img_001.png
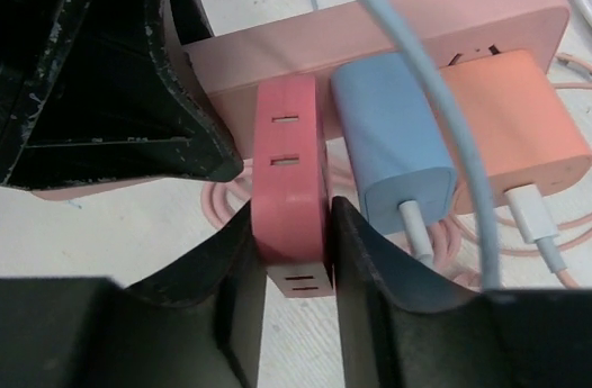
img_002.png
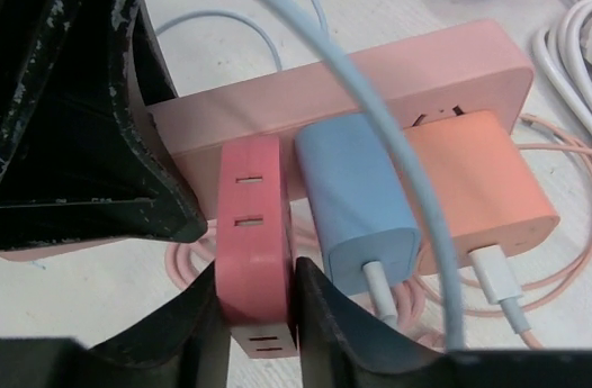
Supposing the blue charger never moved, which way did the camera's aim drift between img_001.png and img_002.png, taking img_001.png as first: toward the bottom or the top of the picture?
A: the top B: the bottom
A
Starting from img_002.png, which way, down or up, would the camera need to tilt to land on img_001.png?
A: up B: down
B
